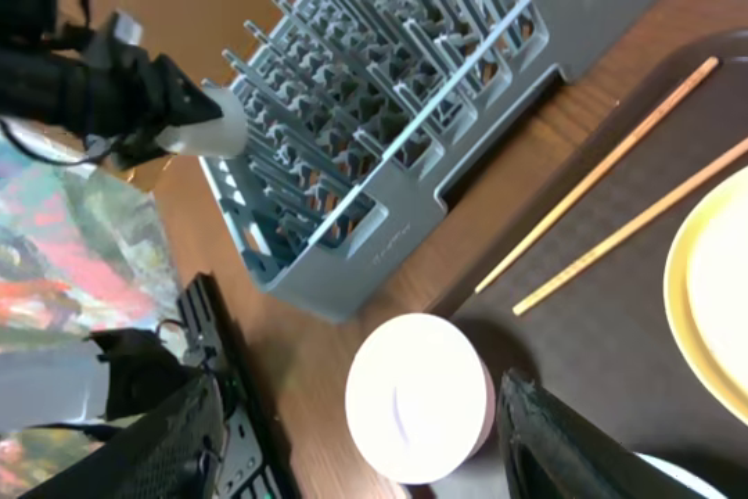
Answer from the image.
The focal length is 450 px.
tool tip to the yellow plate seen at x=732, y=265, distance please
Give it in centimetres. 29 cm
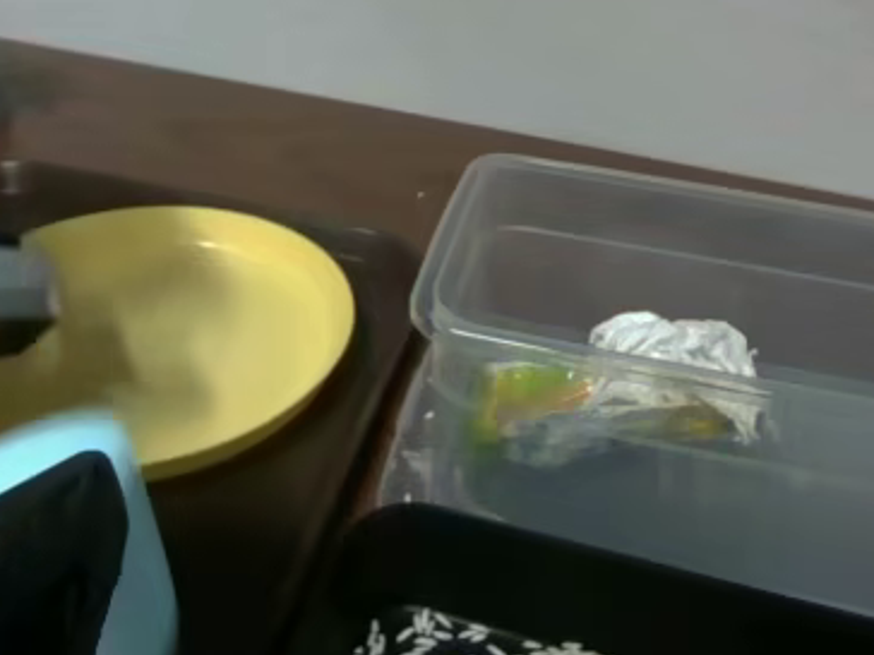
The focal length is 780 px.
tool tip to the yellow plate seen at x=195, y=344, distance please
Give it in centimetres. 30 cm
